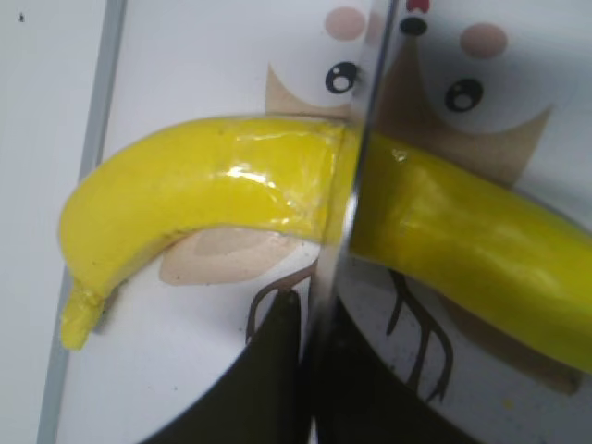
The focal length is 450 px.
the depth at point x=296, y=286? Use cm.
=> 13.7
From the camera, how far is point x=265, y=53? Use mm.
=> 134
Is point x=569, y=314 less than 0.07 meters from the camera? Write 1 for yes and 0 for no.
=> 0
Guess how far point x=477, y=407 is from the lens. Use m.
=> 0.130
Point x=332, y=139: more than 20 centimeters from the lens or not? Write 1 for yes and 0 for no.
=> 0
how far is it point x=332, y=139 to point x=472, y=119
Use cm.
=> 4.7
